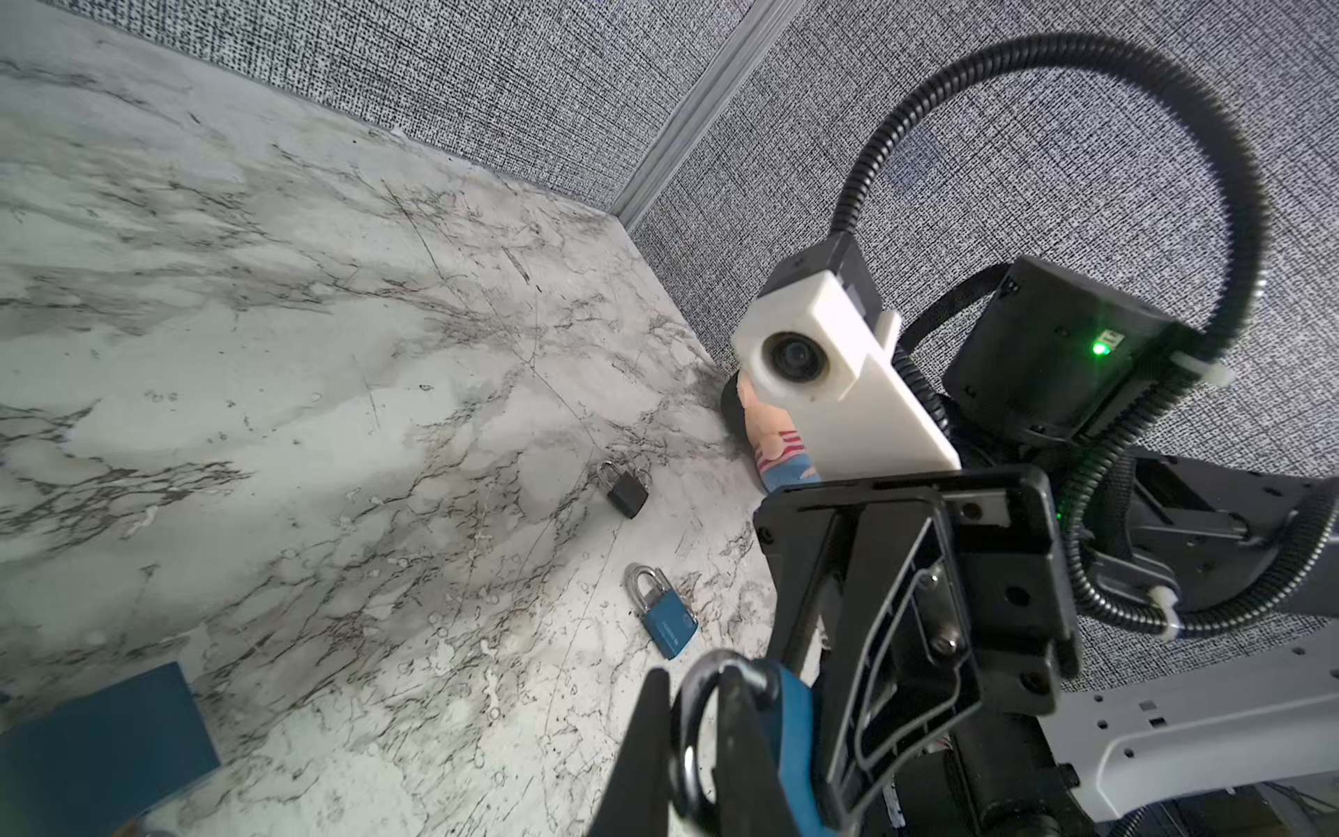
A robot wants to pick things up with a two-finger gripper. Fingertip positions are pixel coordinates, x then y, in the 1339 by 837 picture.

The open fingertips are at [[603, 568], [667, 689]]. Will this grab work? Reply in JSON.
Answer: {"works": false, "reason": "misses"}

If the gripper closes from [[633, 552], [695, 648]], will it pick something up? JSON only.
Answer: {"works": true}

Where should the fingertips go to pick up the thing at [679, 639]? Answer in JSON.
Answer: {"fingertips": [[635, 553], [690, 659]]}

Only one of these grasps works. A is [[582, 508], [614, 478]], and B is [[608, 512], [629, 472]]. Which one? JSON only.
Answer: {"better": "B", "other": "finger_hits_object"}

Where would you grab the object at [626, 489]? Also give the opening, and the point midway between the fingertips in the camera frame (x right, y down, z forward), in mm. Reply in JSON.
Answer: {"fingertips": [[601, 516], [635, 469]], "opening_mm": 71, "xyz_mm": [-59, 49, 395]}

